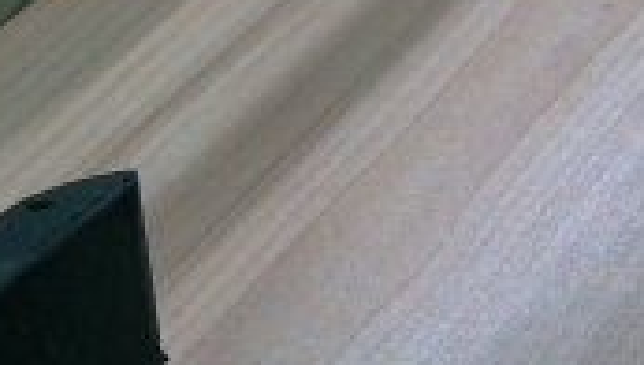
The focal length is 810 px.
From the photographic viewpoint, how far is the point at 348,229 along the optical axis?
5.60 inches

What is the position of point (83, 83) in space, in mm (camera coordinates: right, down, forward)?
(-52, -22, 191)

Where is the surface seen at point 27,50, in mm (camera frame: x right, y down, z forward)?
(-69, -32, 206)

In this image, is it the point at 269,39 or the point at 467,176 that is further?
the point at 269,39

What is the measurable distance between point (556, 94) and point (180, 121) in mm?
77

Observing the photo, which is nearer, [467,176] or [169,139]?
[467,176]

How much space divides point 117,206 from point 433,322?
5.9 cm

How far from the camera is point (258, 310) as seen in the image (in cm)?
14.0

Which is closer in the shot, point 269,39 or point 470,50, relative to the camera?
point 470,50

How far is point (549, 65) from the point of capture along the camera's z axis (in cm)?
14.6

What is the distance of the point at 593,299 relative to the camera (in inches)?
4.65

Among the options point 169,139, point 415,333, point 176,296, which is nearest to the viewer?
point 415,333

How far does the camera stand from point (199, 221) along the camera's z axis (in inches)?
6.14

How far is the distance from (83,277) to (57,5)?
5.89 inches

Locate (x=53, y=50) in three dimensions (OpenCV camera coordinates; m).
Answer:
(-0.062, -0.031, 0.202)

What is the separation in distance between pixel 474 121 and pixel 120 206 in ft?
0.256

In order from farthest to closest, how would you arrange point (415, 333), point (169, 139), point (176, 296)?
1. point (169, 139)
2. point (176, 296)
3. point (415, 333)

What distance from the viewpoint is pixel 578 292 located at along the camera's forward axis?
0.393 feet

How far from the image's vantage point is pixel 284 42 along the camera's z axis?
6.91 inches

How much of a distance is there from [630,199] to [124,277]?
0.262ft

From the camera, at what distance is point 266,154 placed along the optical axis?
0.159 meters

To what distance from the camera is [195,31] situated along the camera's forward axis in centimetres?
18.8

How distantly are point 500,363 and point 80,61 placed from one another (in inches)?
4.92
